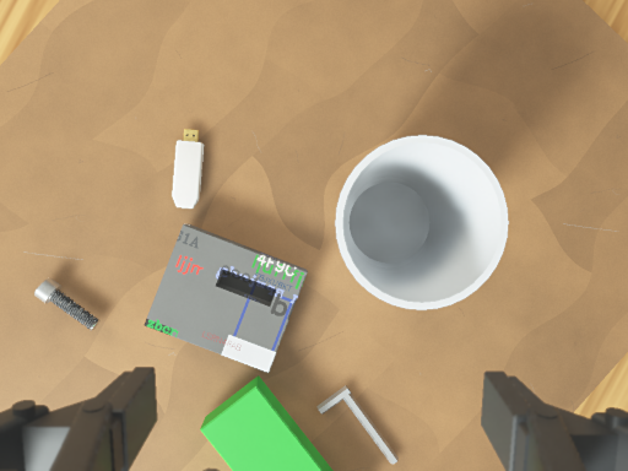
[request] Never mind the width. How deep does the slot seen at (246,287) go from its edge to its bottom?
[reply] 1.6 centimeters
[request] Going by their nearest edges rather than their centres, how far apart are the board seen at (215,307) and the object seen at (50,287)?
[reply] 2.7 centimeters
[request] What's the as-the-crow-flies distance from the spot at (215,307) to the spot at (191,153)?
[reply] 8.5 centimeters
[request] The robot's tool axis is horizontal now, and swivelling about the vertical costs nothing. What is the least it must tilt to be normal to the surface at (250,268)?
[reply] 90 deg
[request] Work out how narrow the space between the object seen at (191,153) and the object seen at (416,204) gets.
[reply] 8.0 centimeters
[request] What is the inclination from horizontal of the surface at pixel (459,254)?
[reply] 82 deg
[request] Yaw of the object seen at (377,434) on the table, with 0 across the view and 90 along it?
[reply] 54 deg
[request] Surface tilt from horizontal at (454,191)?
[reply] 82 deg
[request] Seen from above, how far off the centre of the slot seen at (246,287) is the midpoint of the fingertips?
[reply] 3.3 centimeters
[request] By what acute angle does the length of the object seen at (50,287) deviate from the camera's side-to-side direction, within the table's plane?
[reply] 37 deg
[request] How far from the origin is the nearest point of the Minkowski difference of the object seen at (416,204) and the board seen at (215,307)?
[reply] 2.5 centimeters
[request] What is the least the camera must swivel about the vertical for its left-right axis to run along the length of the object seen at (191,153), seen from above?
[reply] 85 deg
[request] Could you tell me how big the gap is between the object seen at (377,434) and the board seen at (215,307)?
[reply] 3.6 centimeters
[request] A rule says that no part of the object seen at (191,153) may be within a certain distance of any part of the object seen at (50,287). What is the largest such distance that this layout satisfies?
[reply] 7.4 centimeters
